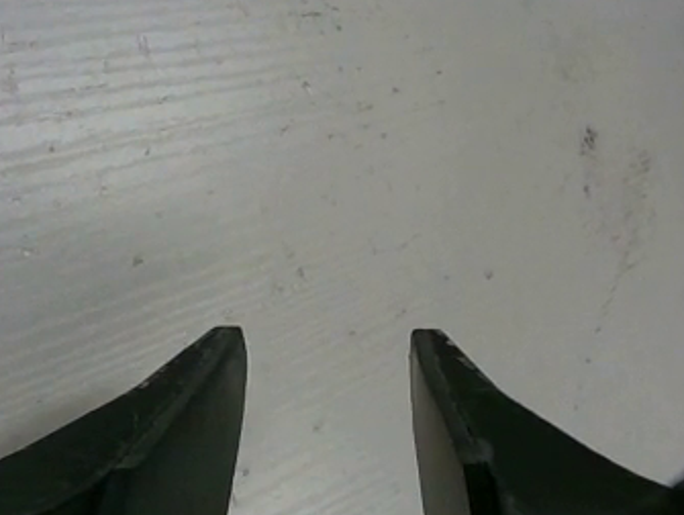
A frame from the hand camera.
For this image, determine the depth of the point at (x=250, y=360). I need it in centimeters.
20.0 centimeters.

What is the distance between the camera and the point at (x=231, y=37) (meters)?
It's about 0.204 meters away.

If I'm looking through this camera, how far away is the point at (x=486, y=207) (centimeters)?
I'd estimate 25.1 centimeters.

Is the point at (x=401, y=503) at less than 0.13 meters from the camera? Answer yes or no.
no

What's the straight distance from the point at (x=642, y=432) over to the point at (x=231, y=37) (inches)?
7.9 inches

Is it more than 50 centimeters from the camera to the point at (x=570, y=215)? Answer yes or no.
no

